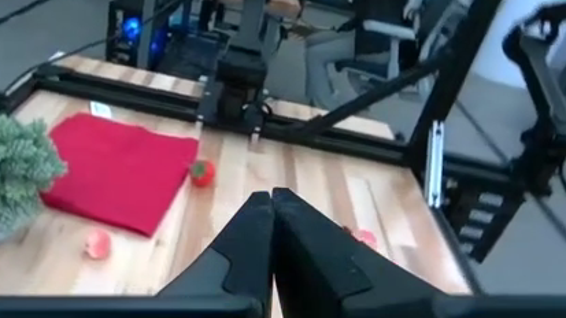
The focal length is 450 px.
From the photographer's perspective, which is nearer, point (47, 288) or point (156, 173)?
point (47, 288)

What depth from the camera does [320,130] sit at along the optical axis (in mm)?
852

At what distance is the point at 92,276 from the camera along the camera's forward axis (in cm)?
47.7

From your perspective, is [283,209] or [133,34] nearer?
[283,209]

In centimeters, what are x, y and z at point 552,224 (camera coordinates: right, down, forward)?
(151.9, 36.3, 273.7)

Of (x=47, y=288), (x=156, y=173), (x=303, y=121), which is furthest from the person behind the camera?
(x=303, y=121)

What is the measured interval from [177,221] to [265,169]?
21.3cm

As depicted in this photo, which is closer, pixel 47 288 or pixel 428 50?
pixel 47 288

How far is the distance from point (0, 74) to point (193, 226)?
8.142 feet

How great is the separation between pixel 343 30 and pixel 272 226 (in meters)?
2.658

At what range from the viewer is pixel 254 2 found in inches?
29.41

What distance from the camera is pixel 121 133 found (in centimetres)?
71.7

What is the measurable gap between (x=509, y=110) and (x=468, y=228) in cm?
378.7

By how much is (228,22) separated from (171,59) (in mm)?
1190

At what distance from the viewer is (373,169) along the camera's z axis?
0.861m

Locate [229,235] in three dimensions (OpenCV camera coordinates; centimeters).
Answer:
(-1.0, 1.4, 8.0)

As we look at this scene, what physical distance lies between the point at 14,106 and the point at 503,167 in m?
0.946

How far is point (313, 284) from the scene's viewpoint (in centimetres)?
7.3

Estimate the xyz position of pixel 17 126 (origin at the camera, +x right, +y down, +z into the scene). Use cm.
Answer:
(-28.6, -3.4, 44.4)

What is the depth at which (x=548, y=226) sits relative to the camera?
2.692 metres

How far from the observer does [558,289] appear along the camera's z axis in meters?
2.219

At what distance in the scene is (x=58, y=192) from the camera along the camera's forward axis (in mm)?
554

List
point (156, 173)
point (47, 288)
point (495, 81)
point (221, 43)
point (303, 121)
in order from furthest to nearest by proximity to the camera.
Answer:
1. point (495, 81)
2. point (221, 43)
3. point (303, 121)
4. point (156, 173)
5. point (47, 288)
